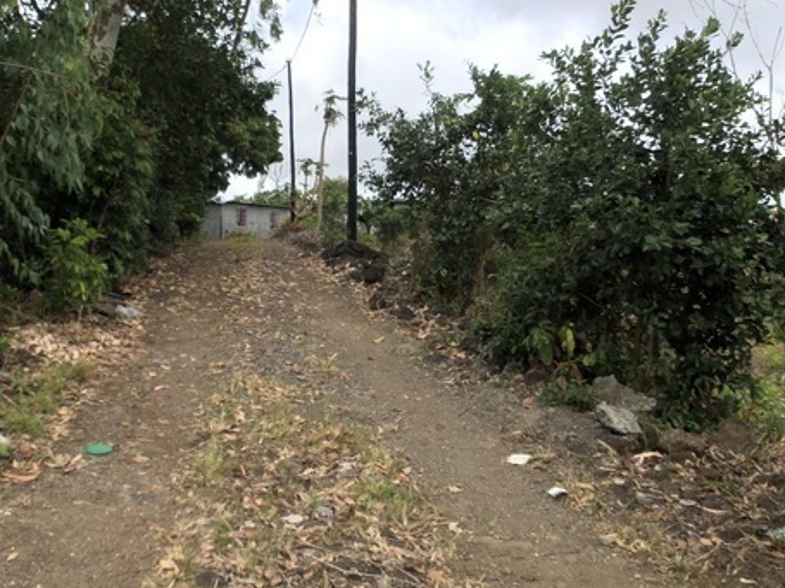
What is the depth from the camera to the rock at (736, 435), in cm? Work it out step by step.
Opposite edges: (720, 422), (751, 449)
Real size parallel to the image plane ≈ 28.1 cm
Size in pixels = sqrt((751 - 720)^2 + (449 - 422)^2) = 41 px
Focal length ≈ 750 px
Distance from the camera = focal length * real size / size in pixels = 750 * 28.1 / 41 = 514.0 cm
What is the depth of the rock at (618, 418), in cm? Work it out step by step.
Opposite edges: (595, 413), (641, 426)
Real size parallel to the image plane ≈ 31.5 cm
Size in pixels = sqrt((641 - 595)^2 + (426 - 413)^2) = 48 px
Distance from the camera = focal length * real size / size in pixels = 750 * 31.5 / 48 = 492.2 cm
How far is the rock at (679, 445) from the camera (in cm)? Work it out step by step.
Opposite edges: (657, 439), (705, 449)
Real size parallel to the image plane ≈ 30.8 cm
Size in pixels = sqrt((705 - 657)^2 + (449 - 439)^2) = 49 px
Distance from the camera = focal length * real size / size in pixels = 750 * 30.8 / 49 = 471.4 cm
